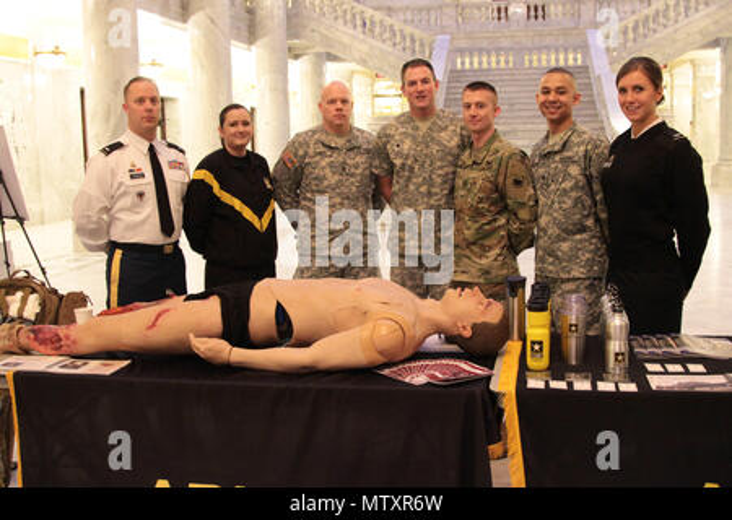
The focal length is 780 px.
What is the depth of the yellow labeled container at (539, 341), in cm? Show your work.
Edge pixels: (538, 303), (538, 371)
Real size ≈ 24.5 cm
Size in pixels = 371 - 303 = 68 px
Depth = focal length × real size / size in pixels = 780 × 24.5 / 68 = 281.0 cm
